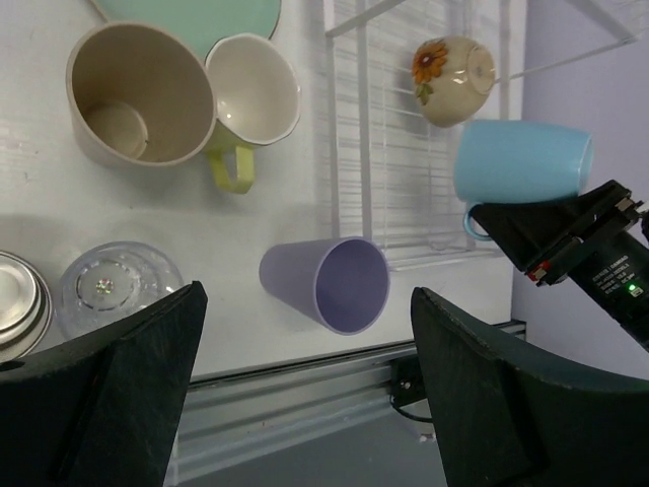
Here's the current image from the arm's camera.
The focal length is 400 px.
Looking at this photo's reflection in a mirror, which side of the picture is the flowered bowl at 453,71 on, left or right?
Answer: left
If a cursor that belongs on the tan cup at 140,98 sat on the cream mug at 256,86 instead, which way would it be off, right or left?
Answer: right
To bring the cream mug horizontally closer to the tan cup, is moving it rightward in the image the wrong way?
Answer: yes
